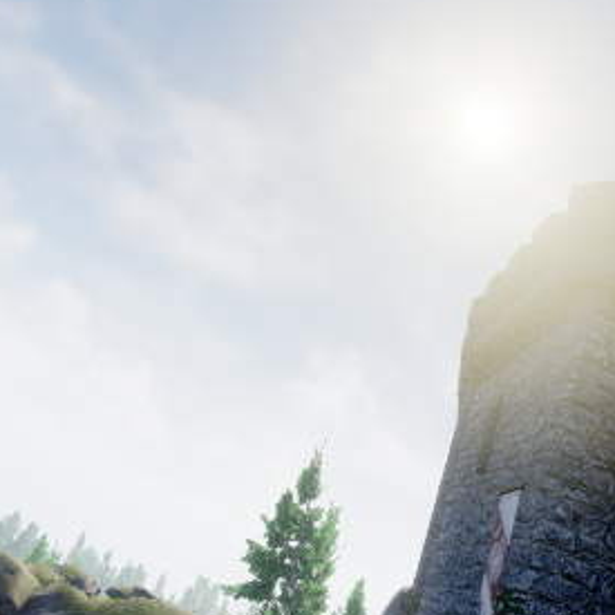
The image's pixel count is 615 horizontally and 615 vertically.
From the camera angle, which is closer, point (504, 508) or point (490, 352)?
point (504, 508)

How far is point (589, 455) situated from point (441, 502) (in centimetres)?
2978

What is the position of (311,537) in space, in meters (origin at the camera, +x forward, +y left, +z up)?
(44.05, -0.29, -13.33)

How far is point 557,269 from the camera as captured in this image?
73.3ft

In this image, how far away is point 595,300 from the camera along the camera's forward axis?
20.7 metres

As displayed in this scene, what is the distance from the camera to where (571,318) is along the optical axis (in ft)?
69.1

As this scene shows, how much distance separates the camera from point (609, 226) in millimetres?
20541

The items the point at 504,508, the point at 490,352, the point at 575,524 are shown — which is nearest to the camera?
the point at 575,524

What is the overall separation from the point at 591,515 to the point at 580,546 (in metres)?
0.84

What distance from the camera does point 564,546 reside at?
18.4 m

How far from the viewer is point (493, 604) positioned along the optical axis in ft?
63.2

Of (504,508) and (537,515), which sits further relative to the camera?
(504,508)

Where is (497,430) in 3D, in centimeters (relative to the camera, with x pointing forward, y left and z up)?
(2461, -639, -396)

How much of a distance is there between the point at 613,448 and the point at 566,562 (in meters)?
3.22

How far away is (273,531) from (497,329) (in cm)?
2170

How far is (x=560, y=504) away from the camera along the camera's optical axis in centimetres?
1875

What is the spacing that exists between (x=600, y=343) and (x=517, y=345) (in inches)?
202

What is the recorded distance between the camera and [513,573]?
18859 mm

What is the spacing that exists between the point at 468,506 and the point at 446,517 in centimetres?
263

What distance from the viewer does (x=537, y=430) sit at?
20663 mm

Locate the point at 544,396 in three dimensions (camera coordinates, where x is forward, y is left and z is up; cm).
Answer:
(2106, -684, -244)

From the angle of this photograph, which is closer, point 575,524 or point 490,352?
point 575,524

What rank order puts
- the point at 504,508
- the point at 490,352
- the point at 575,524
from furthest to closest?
1. the point at 490,352
2. the point at 504,508
3. the point at 575,524
